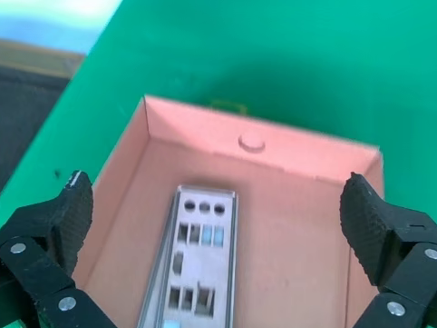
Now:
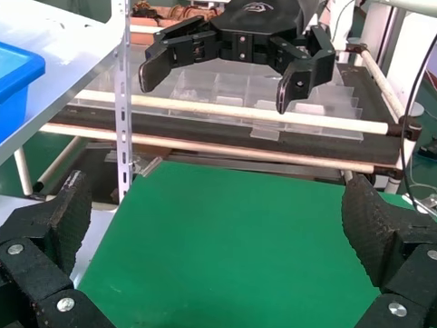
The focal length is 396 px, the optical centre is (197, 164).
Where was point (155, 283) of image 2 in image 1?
[205, 32]
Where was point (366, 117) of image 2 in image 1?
out of view
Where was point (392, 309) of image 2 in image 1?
on the gripper
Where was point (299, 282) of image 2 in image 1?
[408, 41]
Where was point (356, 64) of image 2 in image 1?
out of view
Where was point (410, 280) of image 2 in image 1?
on the gripper
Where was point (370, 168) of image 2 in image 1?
out of view
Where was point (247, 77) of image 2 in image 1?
out of view
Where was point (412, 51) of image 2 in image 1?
out of view
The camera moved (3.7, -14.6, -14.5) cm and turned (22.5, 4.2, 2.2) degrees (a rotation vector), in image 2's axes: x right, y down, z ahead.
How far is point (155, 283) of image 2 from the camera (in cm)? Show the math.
Same point in image 1: (205, 32)
Lens distortion: small
Without the rotation = (205, 32) rotated by (-22.5, -4.2, -2.2) degrees = (174, 192)
Shift in y = 192 - 283 = -91 px
Pixels from centre = 192 - 164 = 28 px
Depth = (focal length · move down - pixels from centre · move ahead) / shift = (396 · (-14.6) - 28 · (-14.5)) / (-91) = (-5781.6 - (-406)) / (-91) = -5375.6 / (-91) = 59.1 cm
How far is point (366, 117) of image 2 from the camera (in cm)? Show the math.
Same point in image 1: out of view, so can't triangulate
Depth by eye ≈ 105.8 cm
